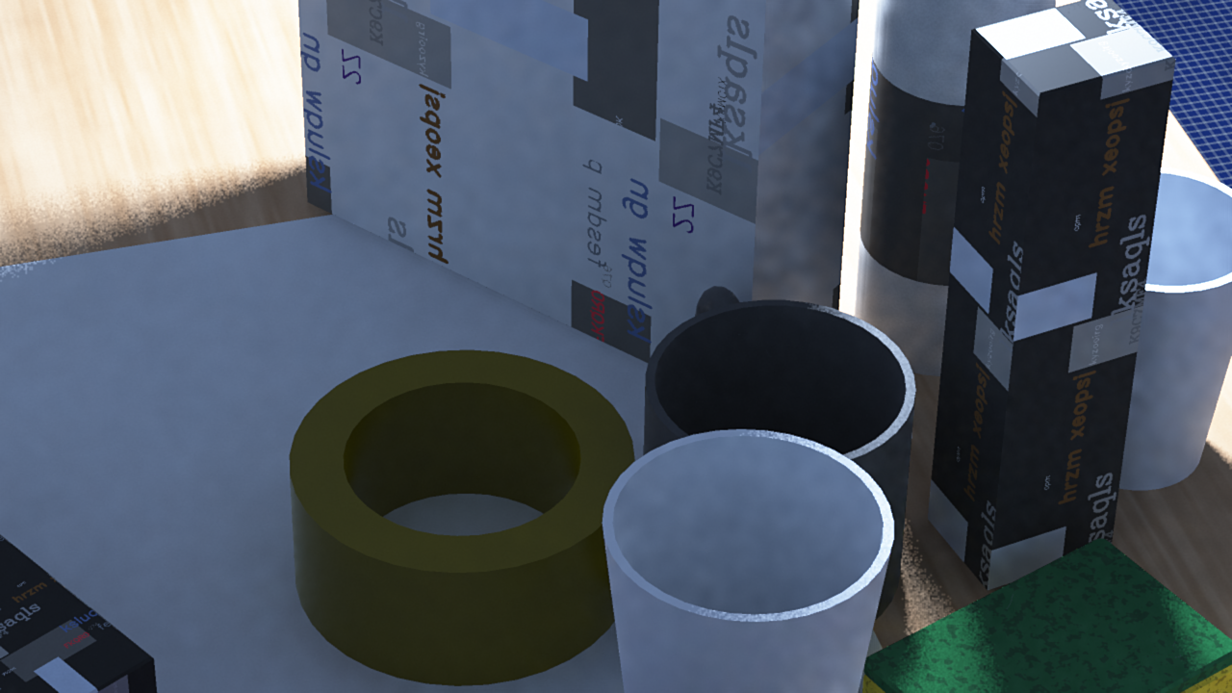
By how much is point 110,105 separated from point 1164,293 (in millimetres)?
445

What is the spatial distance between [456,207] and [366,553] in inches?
8.18

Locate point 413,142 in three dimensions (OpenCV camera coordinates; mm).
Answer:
(-72, -72, 1288)

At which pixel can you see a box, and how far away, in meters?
(1046,283), 1.108 meters

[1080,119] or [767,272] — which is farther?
[767,272]

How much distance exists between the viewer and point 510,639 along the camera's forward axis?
3.718 feet

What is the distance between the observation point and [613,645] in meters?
1.158

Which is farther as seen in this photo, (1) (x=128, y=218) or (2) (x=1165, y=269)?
(1) (x=128, y=218)

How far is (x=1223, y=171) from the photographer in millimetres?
2818

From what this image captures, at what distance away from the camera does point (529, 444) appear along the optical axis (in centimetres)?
119.3

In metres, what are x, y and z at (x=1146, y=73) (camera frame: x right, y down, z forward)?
(0.158, -0.081, 1.074)

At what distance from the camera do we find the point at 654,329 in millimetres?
1259

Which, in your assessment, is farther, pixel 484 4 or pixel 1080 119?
pixel 484 4

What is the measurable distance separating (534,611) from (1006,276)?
0.180 meters

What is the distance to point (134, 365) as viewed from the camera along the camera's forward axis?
4.155 feet

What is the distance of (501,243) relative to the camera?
1286mm

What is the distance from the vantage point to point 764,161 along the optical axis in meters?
1.189

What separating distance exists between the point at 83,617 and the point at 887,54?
34.1 centimetres
